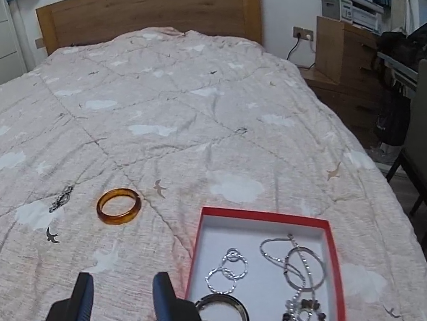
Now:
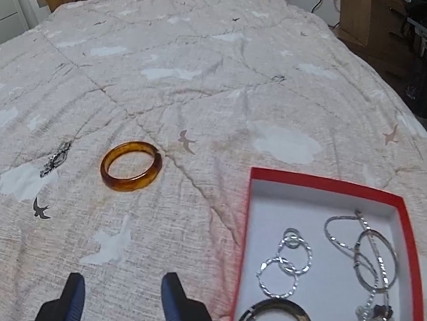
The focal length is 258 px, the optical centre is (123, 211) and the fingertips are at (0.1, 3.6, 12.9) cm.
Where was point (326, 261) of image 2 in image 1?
[260, 270]
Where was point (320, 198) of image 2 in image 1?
[258, 226]
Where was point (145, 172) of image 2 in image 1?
[129, 211]
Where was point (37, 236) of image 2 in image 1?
[50, 255]
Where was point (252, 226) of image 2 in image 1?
[203, 247]
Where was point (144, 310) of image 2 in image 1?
[127, 302]
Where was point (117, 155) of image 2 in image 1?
[109, 198]
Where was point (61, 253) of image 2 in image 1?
[68, 266]
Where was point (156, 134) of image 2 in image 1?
[137, 182]
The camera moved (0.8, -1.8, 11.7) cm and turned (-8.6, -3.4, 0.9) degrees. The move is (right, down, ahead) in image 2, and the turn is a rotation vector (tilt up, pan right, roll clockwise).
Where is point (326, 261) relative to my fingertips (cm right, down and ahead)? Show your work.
Same point in image 1: (260, 270)
Lens distortion: too large to triangulate
Depth by eye: about 18.8 cm
Right of the camera: about 19.6 cm
Down from the camera: about 4.8 cm
From the fingertips = (right, down, depth) - fingertips = (19.6, 4.8, 18.8) - (0.1, 3.6, 12.9) = (19.5, 1.2, 5.9) cm
Between the fingers? no
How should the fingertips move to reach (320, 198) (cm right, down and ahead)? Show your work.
Same point in image 1: (258, 226)
Lens distortion: too large to triangulate
Depth by eye: about 21.6 cm
Right of the camera: about 21.1 cm
Down from the camera: about -1.4 cm
From the fingertips = (right, down, depth) - fingertips = (21.1, -1.4, 21.6) - (0.1, 3.6, 12.9) = (21.0, -5.0, 8.7) cm
Between the fingers? no
